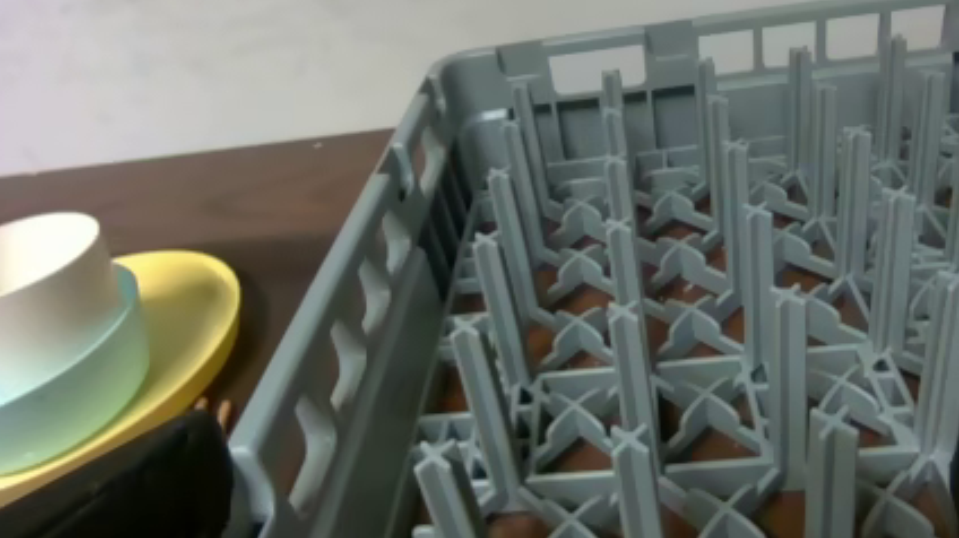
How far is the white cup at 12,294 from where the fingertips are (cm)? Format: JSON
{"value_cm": 31.6}
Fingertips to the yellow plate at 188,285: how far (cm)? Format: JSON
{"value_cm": 41.5}
